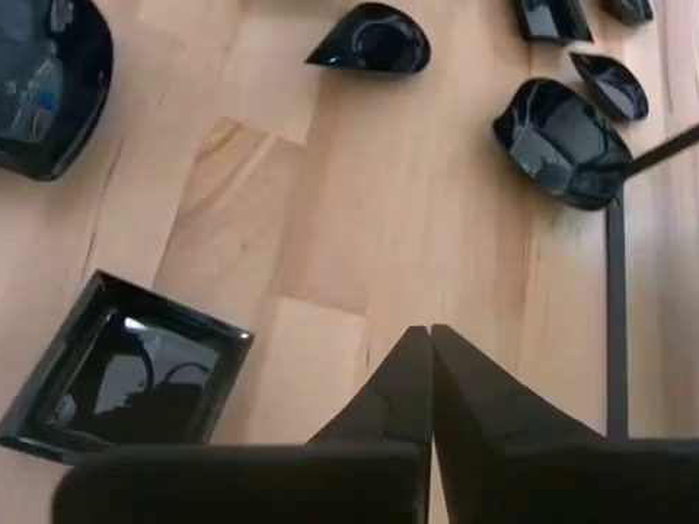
The z-distance from the camera to the spot at pixel x=192, y=434 is 18.3 centimeters.
Weighing the square plate at x=127, y=380 against the spot at pixel x=562, y=152 for camera distance, the nearer is the square plate at x=127, y=380.
In this image, the depth of the spot at pixel x=401, y=205 is roughly 25.2 centimeters.
The estimated depth of the spot at pixel x=622, y=85 from the camera is 33.6 centimeters.
As the crow flies, the square plate at x=127, y=380 to the spot at pixel x=401, y=205 is 15.0 centimeters.
The scene depth at the spot at pixel x=529, y=166 is 26.9 centimeters.
The distance from the camera to the spot at pixel x=123, y=124 is 21.5 centimeters.
